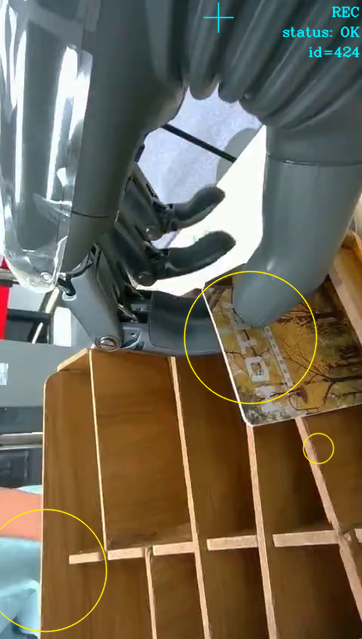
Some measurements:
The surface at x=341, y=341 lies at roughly 5.6 in from the camera.
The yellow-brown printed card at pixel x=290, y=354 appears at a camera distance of 5.3 in.
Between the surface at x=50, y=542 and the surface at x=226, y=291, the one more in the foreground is the surface at x=226, y=291.
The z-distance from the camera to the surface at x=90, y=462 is 7.7 in.
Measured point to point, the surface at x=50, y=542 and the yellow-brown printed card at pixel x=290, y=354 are 6.1 in apart.
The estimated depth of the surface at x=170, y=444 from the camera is 7.4 in.
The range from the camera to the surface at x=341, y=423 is 4.9 in.
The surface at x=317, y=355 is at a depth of 5.4 in.
